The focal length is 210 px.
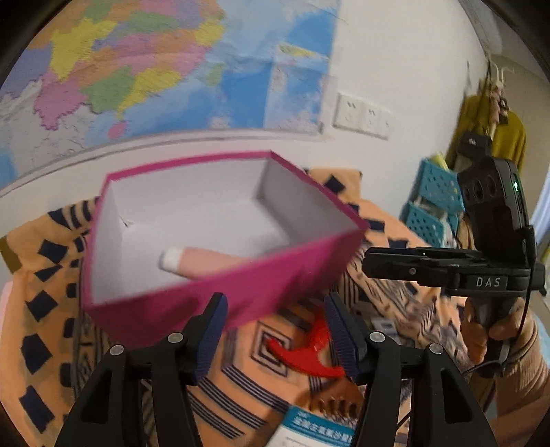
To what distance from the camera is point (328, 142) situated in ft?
1.519

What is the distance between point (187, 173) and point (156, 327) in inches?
9.95

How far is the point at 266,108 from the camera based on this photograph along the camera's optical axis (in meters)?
0.346

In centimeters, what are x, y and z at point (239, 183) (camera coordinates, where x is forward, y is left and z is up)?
(38.1, 6.8, 10.9)

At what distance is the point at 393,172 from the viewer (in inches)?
26.05

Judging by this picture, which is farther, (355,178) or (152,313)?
(355,178)

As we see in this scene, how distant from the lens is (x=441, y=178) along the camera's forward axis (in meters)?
0.657

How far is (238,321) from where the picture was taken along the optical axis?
21.1 centimetres

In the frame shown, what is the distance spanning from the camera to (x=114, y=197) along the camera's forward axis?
261 millimetres

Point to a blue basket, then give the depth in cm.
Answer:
(433, 199), 72.5 cm

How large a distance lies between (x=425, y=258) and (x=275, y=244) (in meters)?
0.237

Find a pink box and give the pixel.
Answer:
(252, 292)

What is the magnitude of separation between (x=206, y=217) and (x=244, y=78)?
0.864 ft

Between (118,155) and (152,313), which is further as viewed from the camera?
(118,155)

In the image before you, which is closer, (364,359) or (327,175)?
(364,359)

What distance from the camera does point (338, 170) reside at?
505 millimetres

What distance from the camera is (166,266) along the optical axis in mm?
243

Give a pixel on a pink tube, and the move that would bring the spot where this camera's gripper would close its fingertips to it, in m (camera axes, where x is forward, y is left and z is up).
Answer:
(206, 263), offset (0.118, 0.084, 0.008)

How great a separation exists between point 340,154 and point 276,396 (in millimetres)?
534

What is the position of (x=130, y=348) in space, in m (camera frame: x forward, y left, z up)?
(0.145, 0.136, -0.099)
